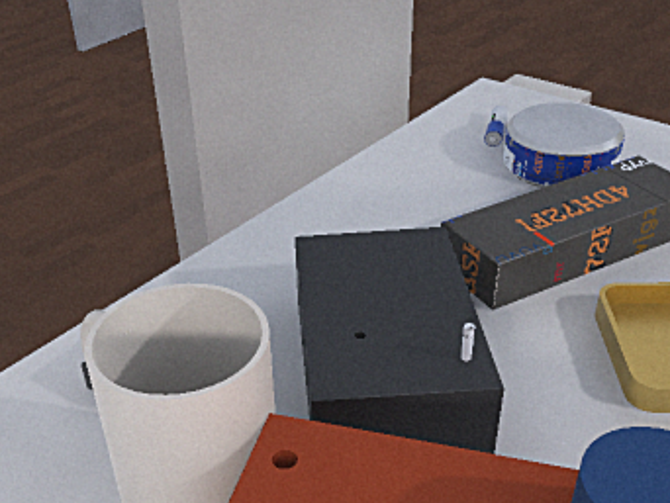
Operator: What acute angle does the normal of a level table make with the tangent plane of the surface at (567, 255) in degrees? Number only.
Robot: 0
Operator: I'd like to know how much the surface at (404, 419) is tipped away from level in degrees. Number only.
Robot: 90
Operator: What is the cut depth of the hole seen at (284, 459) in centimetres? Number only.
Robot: 1.0
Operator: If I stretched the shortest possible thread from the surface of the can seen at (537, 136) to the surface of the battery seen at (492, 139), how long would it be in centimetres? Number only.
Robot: 0.9
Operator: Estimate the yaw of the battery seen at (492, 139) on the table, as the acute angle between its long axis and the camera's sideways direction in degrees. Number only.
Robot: 76
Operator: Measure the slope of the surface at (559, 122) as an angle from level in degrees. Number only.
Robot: 0
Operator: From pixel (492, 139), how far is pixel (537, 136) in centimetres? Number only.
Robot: 6.3
